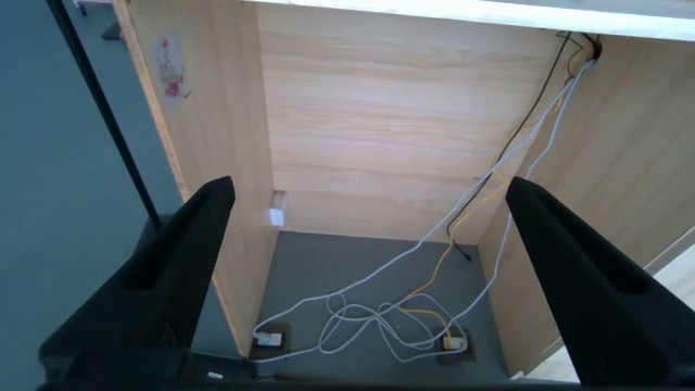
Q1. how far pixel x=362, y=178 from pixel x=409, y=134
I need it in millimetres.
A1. 199 millimetres or so.

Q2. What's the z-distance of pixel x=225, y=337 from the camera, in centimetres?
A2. The camera is 101.8 centimetres from pixel x=225, y=337.

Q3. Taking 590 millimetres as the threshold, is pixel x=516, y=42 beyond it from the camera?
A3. Yes.

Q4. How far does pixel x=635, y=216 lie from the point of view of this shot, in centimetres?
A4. It's 67.1 centimetres away.

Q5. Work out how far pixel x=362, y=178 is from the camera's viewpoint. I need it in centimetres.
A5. Maybe 109.5 centimetres.

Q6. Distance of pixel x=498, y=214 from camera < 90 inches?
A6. Yes.

